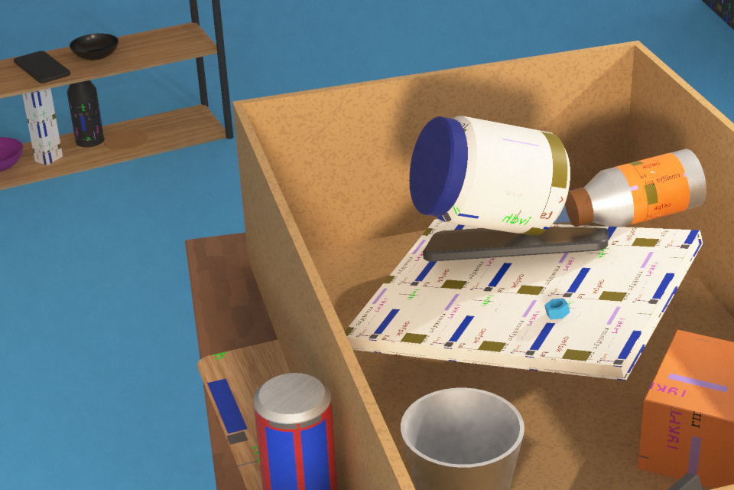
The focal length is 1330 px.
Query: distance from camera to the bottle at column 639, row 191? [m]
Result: 1.07 meters
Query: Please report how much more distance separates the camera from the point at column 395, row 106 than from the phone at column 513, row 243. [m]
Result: 0.16 meters
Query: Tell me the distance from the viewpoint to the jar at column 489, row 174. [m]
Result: 1.03 meters
